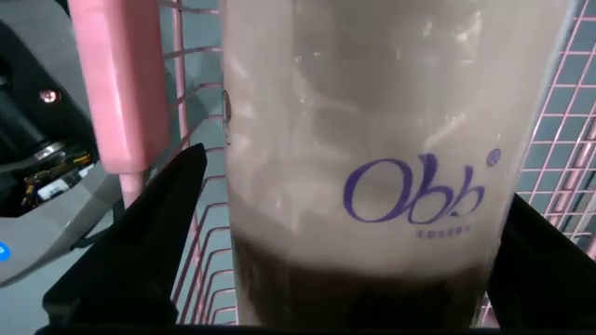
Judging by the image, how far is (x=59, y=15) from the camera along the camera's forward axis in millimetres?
492

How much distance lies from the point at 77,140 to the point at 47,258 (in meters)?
0.306

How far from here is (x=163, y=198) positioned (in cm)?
9.3

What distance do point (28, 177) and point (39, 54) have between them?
1.109ft

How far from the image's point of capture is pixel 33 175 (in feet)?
2.300

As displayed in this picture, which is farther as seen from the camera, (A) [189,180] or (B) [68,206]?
(B) [68,206]

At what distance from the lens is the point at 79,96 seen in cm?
53.9

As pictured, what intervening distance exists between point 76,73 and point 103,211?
0.278 metres

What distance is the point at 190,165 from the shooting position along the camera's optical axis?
112 mm

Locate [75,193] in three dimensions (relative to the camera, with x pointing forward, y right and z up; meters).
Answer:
(0.606, -0.432, -0.046)

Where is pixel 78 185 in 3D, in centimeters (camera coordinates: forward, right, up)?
(60.1, -42.3, -3.1)

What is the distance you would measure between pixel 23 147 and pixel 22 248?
0.221 m

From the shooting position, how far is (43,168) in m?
0.689

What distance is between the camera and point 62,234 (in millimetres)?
644

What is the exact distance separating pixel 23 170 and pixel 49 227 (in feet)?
0.585

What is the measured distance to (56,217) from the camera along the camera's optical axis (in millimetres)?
629

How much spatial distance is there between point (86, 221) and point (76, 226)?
23 mm

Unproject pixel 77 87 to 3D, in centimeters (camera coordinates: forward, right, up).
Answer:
(53.4, -37.8, 14.2)

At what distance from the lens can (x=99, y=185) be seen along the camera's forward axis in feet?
1.940

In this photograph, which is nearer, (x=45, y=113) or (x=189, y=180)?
(x=189, y=180)

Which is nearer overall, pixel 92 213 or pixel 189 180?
pixel 189 180
